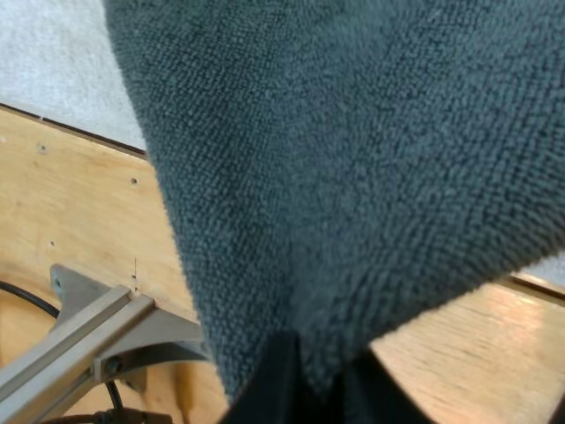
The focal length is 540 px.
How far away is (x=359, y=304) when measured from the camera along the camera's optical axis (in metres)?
0.103

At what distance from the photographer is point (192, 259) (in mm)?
139

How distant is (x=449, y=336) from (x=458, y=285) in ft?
0.517

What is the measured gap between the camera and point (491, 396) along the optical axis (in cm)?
25.7

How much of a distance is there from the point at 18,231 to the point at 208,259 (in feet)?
1.003

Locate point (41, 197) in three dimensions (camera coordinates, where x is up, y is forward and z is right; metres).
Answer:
(0.015, 0.362, -0.165)

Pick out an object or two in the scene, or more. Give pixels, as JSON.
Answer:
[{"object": "towel", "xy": [353, 159]}]

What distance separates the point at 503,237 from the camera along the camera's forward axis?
11.3cm

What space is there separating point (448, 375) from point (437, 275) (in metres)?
0.175

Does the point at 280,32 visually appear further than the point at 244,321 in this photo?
Yes

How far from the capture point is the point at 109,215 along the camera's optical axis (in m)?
0.339

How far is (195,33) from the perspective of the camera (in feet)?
0.602

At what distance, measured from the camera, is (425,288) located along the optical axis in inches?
4.24

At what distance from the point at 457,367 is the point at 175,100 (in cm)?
18.4

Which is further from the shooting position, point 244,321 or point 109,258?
point 109,258

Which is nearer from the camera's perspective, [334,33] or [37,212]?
[334,33]

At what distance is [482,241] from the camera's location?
0.112 m

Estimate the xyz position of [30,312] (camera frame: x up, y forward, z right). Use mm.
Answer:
(-72, 426, -203)
